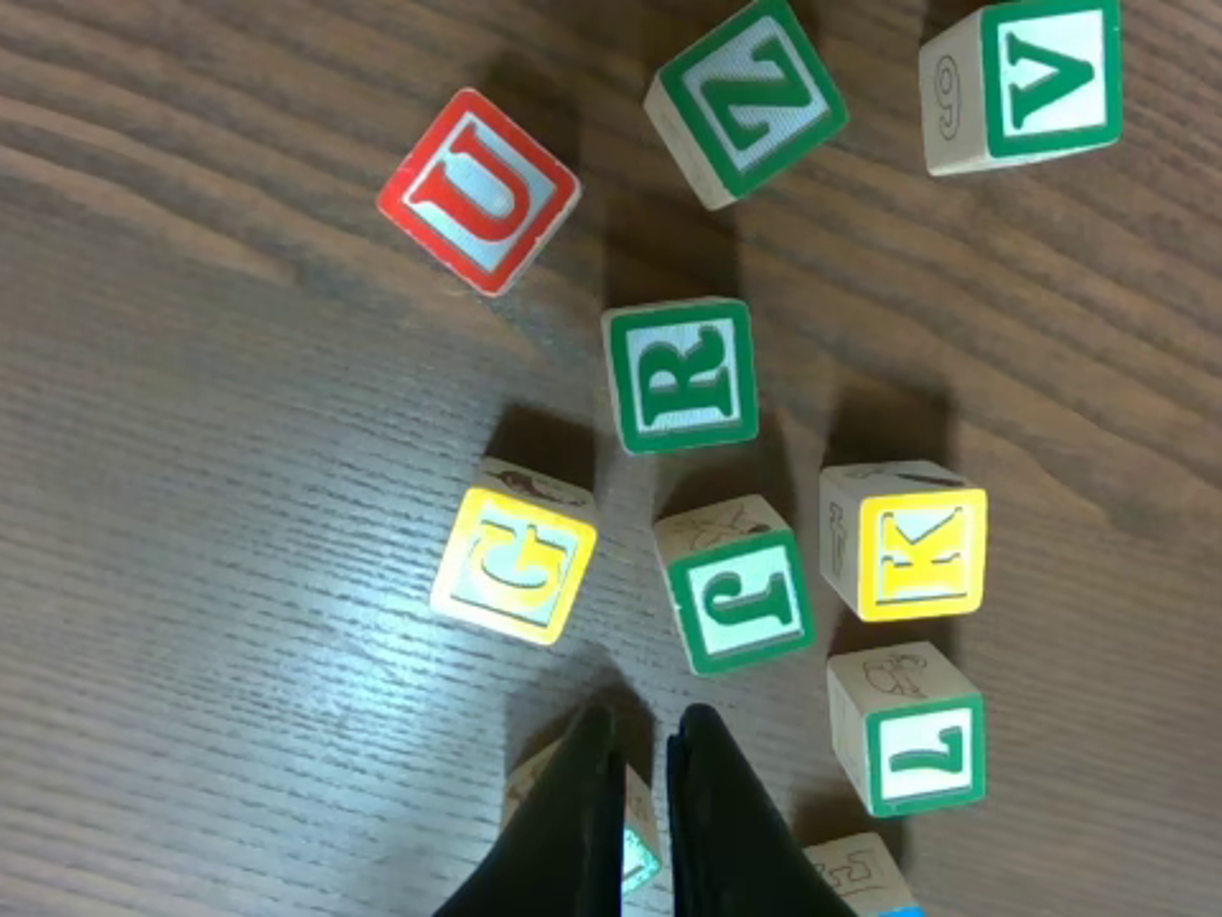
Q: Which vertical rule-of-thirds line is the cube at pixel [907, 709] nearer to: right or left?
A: Right
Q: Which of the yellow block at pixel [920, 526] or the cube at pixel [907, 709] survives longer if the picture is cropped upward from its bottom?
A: The yellow block
